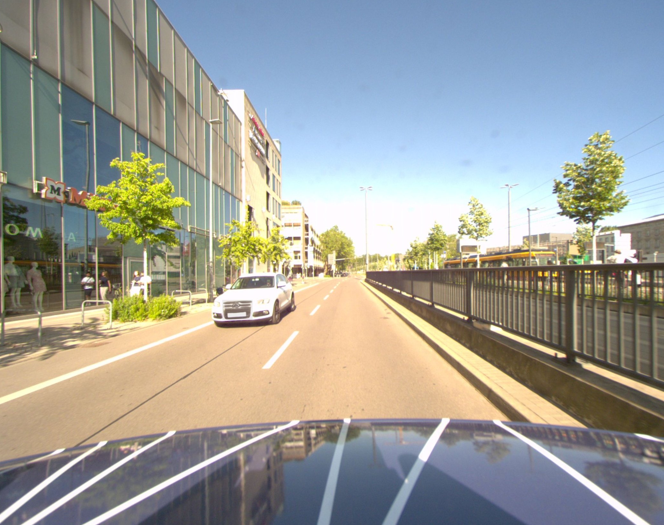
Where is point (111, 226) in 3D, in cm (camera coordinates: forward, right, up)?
(1074, -770, 124)

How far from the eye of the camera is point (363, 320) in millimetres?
9673

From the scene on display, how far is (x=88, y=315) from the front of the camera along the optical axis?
1246cm

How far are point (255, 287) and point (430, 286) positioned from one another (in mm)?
6471

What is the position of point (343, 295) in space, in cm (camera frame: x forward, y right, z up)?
(2002, 85, -228)

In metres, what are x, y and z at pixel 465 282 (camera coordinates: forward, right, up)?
(5.35, 2.52, -0.39)

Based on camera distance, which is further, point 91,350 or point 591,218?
point 591,218

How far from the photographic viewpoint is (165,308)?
36.3 feet

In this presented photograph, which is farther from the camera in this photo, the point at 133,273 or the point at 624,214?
the point at 133,273

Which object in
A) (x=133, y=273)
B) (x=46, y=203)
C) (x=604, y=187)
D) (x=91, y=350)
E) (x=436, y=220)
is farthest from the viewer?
(x=436, y=220)

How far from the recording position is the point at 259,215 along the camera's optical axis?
3639cm

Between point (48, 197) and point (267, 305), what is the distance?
957 cm

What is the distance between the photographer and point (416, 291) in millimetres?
9338

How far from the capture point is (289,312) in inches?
460

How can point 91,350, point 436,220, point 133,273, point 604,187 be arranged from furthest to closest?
point 436,220 → point 133,273 → point 604,187 → point 91,350

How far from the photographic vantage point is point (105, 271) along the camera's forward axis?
14.0m

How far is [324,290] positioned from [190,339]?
1824 cm

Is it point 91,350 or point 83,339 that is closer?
point 91,350

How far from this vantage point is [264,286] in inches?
464

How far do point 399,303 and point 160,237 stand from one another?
9.96m

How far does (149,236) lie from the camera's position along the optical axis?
1161cm

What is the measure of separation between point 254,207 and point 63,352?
1142 inches

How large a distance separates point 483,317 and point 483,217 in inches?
740
